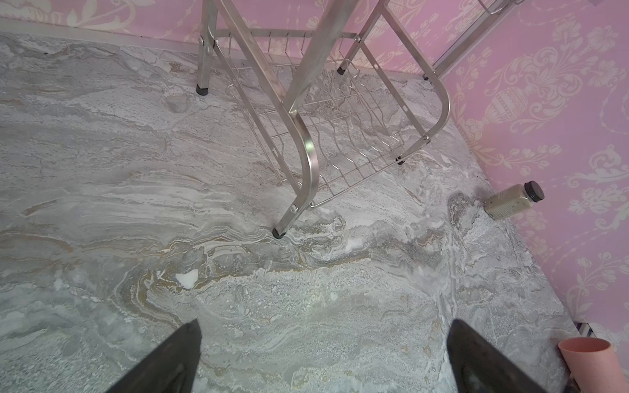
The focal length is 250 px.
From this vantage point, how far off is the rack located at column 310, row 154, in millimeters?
Somewhere near 232 mm.
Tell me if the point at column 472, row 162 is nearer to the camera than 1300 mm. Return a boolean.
True
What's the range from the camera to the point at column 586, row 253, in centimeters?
57.8 cm.
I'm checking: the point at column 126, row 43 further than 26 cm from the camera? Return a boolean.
True
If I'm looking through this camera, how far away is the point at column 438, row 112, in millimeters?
I'd say 696 mm.
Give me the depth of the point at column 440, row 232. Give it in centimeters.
49.4 cm, roughly.
